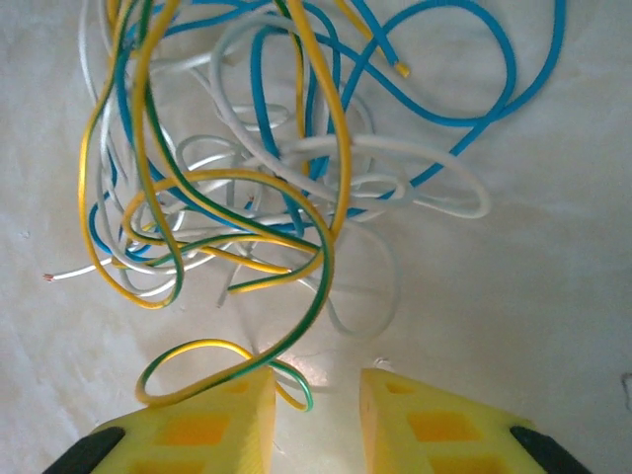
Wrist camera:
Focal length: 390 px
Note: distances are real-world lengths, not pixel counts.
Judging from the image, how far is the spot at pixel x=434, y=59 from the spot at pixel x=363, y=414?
Best guess: 8.7 cm.
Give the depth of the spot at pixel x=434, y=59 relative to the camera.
The spot at pixel x=434, y=59 sits about 9.4 cm away.
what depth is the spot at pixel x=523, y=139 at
It's 8.5 cm away.
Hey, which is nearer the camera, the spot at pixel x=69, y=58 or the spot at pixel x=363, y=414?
Looks like the spot at pixel x=363, y=414.
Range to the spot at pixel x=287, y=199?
About 9.8 cm.
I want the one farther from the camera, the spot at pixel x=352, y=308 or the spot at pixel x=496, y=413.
The spot at pixel x=352, y=308, I'd say.
